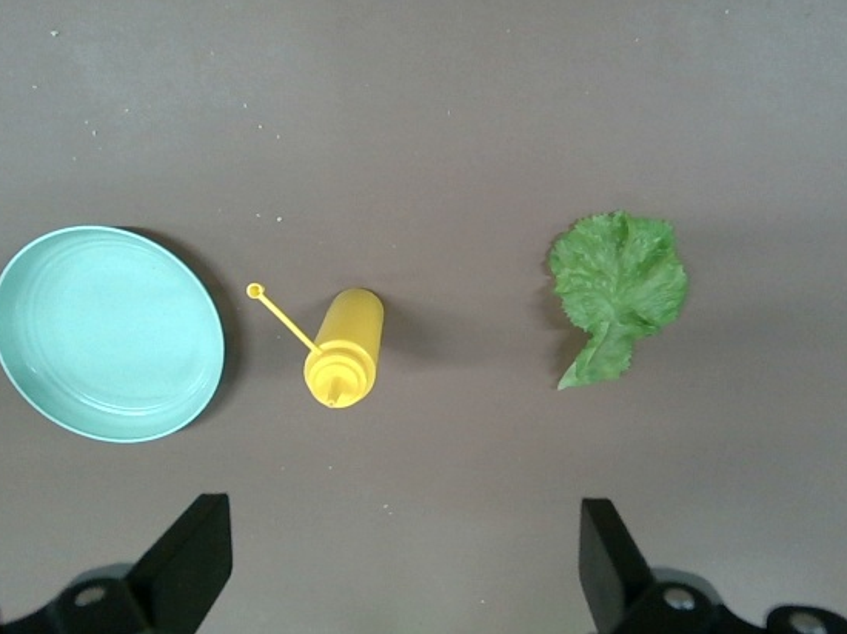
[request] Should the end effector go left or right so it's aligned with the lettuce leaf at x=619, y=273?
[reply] right
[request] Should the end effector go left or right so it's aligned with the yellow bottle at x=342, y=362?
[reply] left
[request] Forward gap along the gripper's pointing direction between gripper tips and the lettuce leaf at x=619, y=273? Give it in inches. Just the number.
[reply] 13.9
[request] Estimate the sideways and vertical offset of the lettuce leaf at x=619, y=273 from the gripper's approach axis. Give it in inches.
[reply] right by 6.3, up by 1.5
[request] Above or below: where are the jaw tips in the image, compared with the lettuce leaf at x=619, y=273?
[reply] below
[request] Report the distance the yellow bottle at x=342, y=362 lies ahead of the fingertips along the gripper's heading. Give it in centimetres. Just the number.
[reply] 22.3
